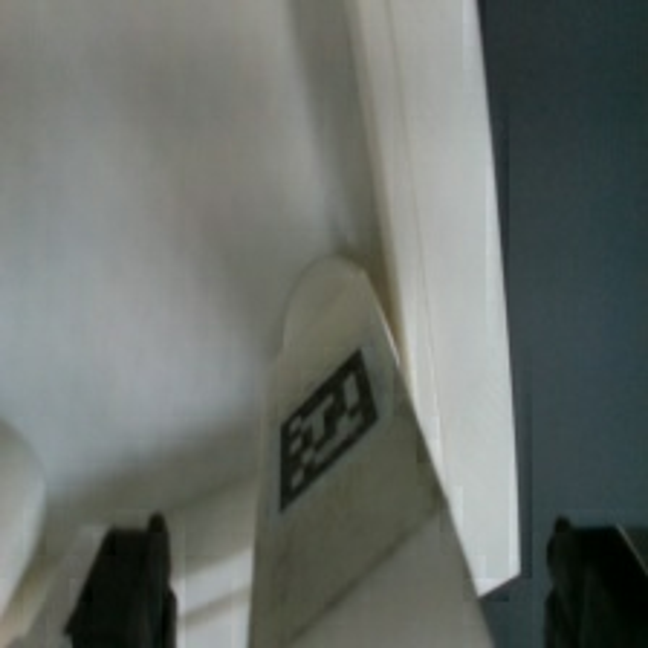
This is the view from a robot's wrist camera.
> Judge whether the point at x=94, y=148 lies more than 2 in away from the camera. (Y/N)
Y
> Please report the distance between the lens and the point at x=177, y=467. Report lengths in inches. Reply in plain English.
I'd say 5.9 in.
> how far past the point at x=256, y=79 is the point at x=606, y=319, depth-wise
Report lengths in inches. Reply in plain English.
Close to 1.1 in.
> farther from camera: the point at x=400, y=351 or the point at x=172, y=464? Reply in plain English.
The point at x=172, y=464 is deeper.
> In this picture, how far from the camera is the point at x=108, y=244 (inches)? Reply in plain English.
Around 5.3 in.
